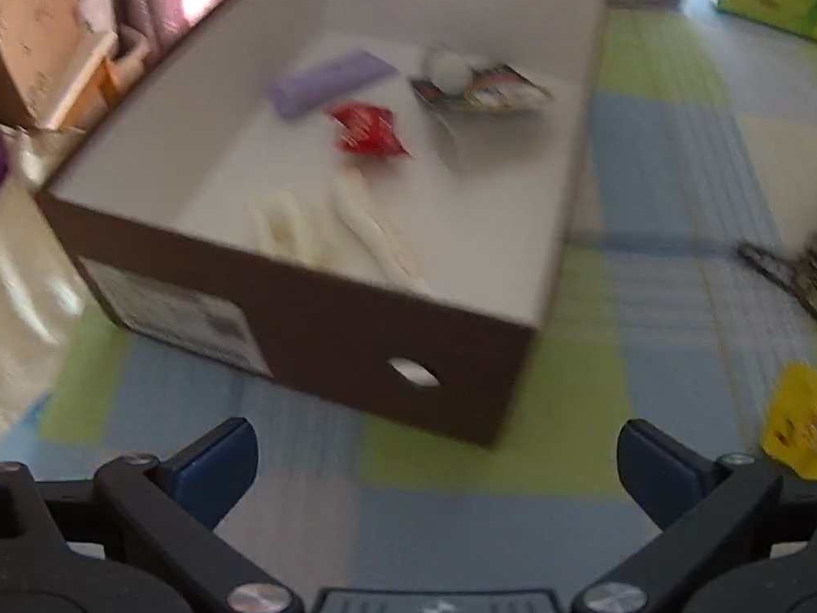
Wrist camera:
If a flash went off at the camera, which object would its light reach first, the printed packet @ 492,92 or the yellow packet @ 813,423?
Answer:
the yellow packet
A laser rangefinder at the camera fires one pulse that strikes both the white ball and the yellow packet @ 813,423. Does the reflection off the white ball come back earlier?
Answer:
no
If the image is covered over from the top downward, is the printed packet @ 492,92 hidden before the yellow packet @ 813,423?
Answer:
yes
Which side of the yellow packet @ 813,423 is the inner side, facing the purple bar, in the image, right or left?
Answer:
left
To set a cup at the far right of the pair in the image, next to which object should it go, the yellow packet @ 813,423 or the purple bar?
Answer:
the yellow packet
